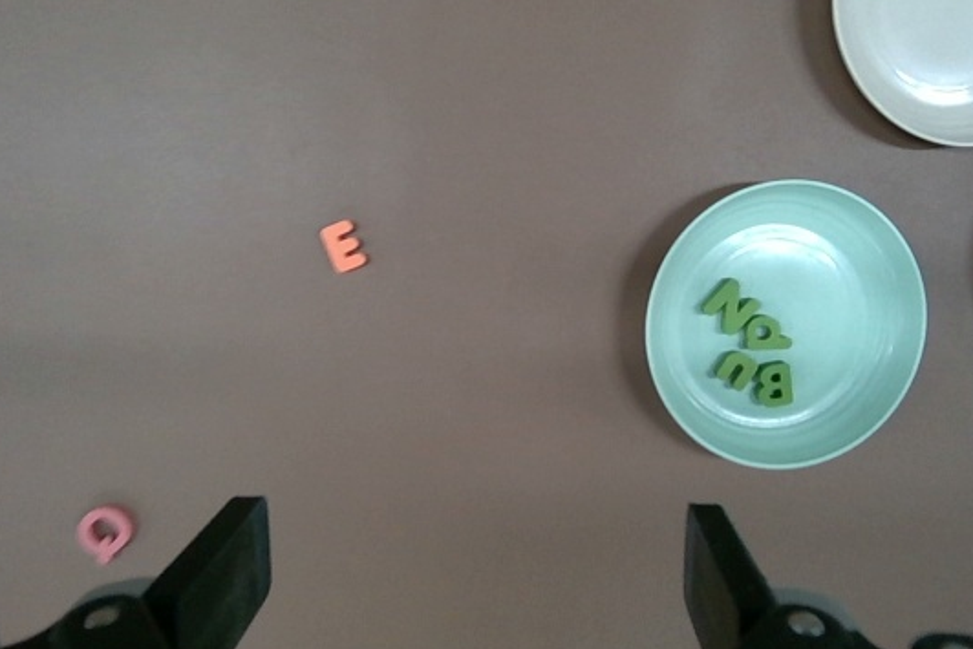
Moving sideways at a steady speed, the pink letter would exit the picture quickest by heading which way, left or right?

left

Would the left arm have the shorter reach to the green plate at (683, 317), if arms stood at the photo's left and right edges?

no

